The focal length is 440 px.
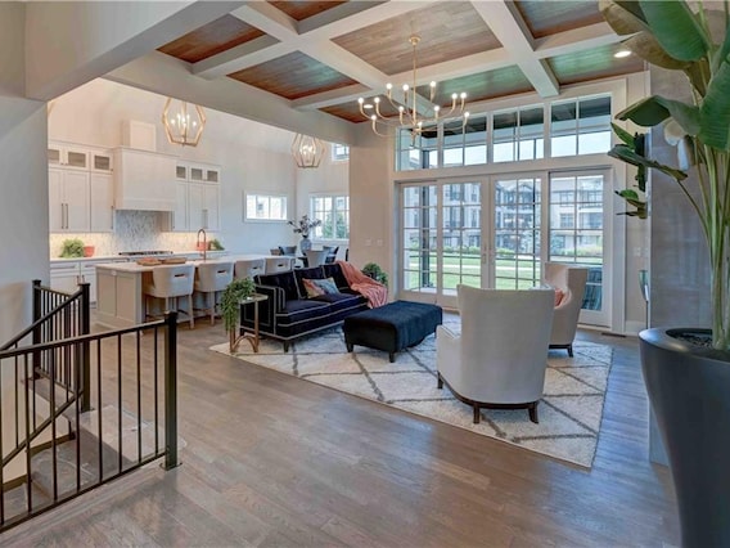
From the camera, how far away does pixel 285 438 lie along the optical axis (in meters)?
2.98

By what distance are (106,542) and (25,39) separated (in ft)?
12.4

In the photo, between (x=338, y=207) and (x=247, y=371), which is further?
(x=338, y=207)

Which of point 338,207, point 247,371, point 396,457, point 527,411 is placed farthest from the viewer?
point 338,207

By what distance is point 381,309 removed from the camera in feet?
17.0

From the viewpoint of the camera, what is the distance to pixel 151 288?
607 centimetres

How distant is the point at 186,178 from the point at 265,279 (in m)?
5.29

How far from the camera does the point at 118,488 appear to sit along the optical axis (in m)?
2.41

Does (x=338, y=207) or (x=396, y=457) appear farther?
(x=338, y=207)

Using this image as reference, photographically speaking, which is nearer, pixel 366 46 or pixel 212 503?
pixel 212 503

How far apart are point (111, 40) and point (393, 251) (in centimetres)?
580

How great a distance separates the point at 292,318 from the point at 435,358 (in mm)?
1660

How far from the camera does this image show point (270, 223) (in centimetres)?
1160

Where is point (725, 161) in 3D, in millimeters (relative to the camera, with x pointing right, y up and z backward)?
(1371, 429, -1725)

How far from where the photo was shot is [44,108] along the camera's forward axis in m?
3.66

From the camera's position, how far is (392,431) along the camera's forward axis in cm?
310

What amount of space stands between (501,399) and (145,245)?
325 inches

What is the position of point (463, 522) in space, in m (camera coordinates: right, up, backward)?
(0.47, -1.21, -2.15)

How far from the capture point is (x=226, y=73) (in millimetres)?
5189

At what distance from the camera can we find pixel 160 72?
15.9 feet

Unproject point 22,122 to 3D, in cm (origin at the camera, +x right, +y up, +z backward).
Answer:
(-282, 124, -351)

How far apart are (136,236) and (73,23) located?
21.4 ft

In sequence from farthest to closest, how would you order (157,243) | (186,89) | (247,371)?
(157,243)
(186,89)
(247,371)
